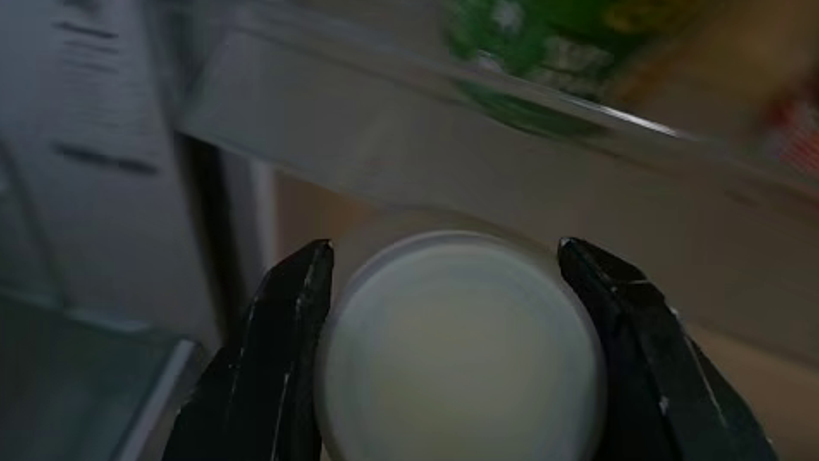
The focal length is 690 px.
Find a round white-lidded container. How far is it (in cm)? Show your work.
Position in the image: (460, 379)
Edge pixels: (322, 332), (599, 431)
Apparent size = √((599 − 322)² + (431 − 332)²) = 294 px
Actual size ≈ 3.6 cm
Depth = focal length × actual size / apparent size = 690 × 3.6 / 294 = 8.4 cm
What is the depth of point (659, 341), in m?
0.081
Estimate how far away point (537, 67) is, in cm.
18.2
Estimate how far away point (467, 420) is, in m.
0.084
